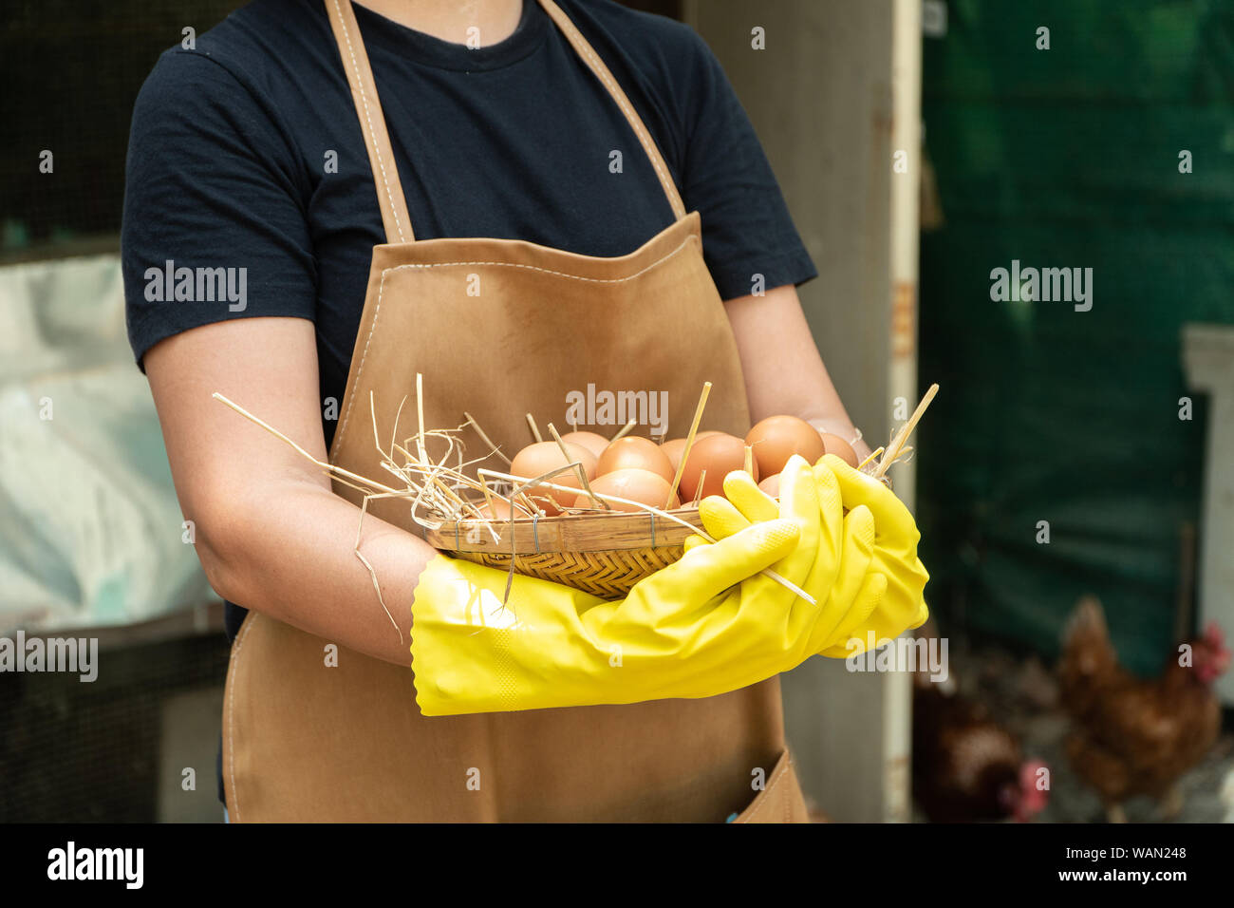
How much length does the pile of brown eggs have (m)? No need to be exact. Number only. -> 0.22
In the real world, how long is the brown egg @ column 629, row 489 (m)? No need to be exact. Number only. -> 0.06
